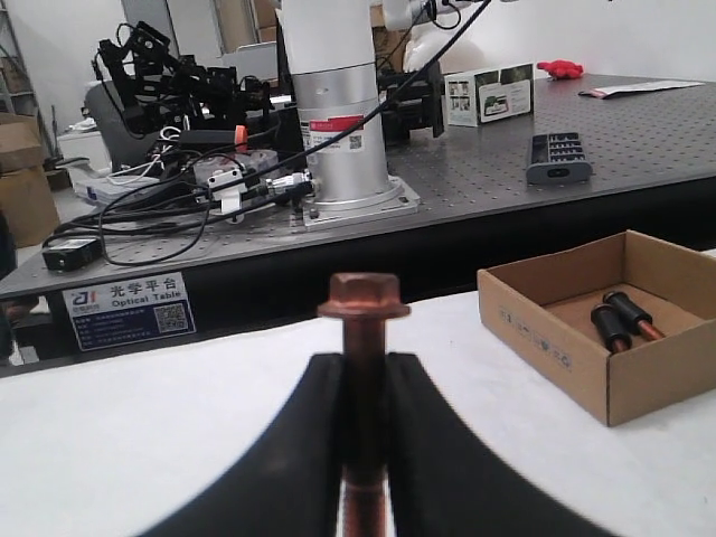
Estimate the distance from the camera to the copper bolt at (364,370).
10.9 cm.
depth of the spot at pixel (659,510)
27.0 cm.
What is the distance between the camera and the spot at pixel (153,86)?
97.7 cm.
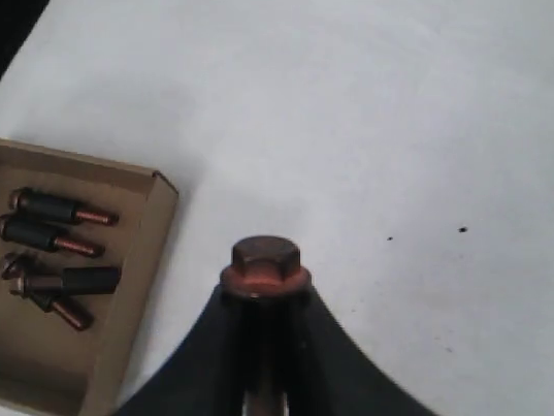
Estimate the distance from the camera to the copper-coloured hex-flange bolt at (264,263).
10.2 cm.
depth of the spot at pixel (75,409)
29.9 cm.
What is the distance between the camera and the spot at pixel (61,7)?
38.4 cm.
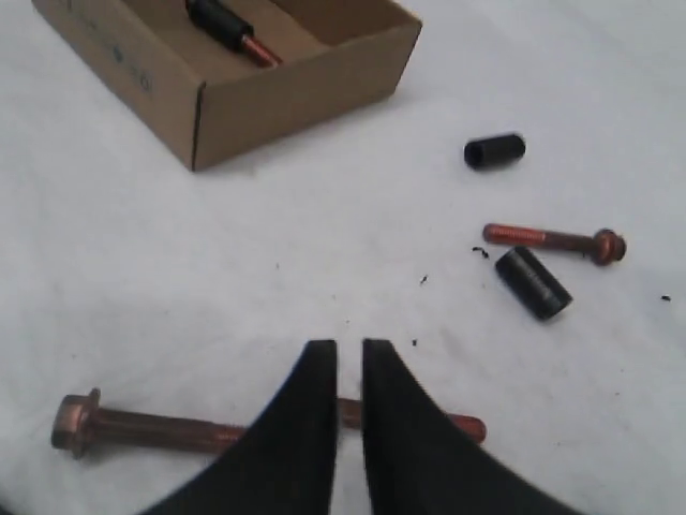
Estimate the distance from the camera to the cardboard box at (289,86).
24.7 cm.
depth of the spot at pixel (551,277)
24.1 cm.
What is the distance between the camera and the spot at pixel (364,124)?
30.3 cm.
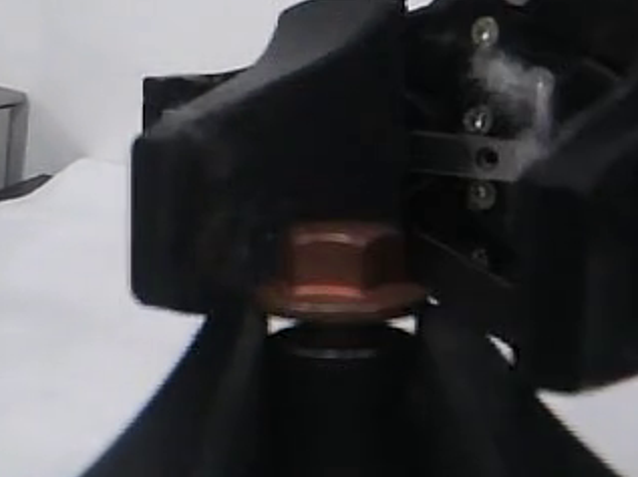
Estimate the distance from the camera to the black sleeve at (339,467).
10.7 cm.
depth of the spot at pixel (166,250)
10.9 cm.
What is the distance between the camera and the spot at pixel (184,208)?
10.8 cm.
